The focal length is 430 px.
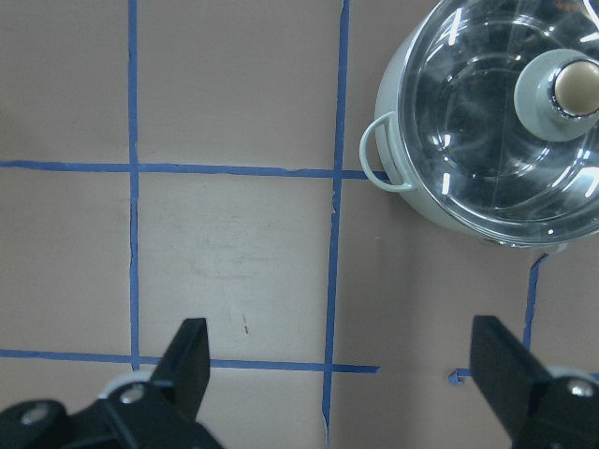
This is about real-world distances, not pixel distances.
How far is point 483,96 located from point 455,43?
0.181 ft

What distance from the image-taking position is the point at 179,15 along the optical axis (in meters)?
0.493

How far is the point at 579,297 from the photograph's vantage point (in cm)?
50.8

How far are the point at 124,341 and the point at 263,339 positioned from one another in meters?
0.166

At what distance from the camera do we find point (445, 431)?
516mm

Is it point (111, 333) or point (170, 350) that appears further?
point (111, 333)

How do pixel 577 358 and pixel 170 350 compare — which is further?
pixel 577 358

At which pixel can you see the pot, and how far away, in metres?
[440, 200], 0.377 metres

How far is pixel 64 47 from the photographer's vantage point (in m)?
0.495

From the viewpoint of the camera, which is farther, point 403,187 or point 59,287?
point 59,287

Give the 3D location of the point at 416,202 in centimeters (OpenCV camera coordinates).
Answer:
(11.2, -2.1, 43.2)

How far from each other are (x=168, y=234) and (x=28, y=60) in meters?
0.256

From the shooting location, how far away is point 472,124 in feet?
1.315

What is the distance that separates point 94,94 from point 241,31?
0.184 meters

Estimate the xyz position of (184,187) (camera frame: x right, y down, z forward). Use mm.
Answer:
(-138, -42, 504)

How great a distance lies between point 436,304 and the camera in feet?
1.670

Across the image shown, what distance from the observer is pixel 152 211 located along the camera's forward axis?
0.506 m

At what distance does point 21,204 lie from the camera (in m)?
0.507
